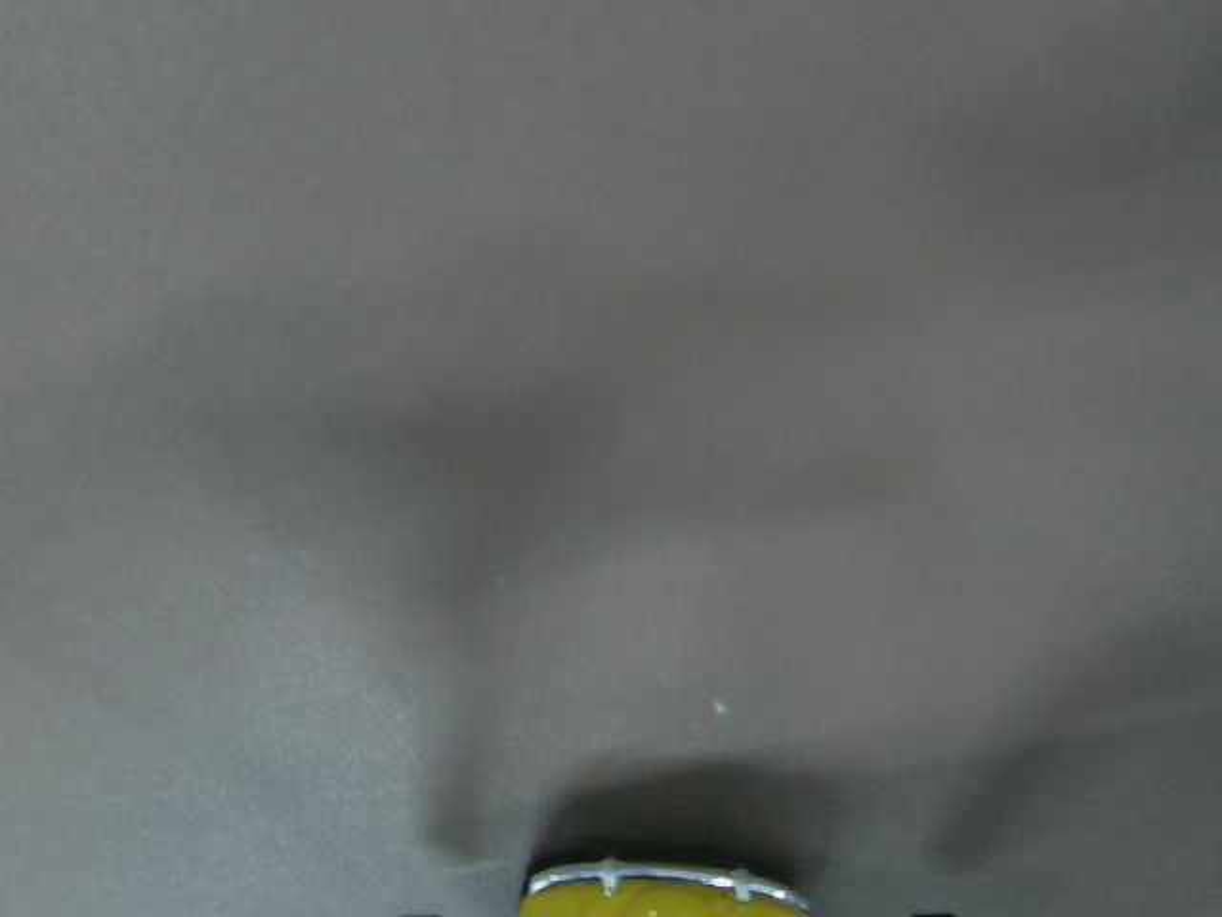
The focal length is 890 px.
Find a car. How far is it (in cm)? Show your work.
Position in the image: (659, 891)
Endpoints: (526, 887), (787, 887)
Size in the image = 787 - 526 = 261 px
Actual size ≈ 4.1 cm
Depth = focal length · actual size / size in the image = 890 · 4.1 / 261 = 14.0 cm
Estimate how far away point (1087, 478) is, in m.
0.107
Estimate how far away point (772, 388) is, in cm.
10.0
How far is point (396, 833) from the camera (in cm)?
14.2
